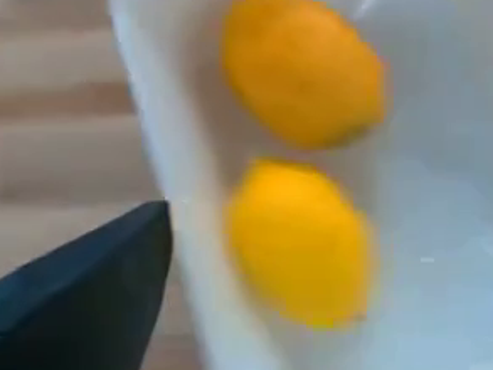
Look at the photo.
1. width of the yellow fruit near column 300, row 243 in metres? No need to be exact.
That'd be about 0.07 m.
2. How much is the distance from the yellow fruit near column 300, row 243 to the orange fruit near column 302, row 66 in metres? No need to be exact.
0.07 m or so.
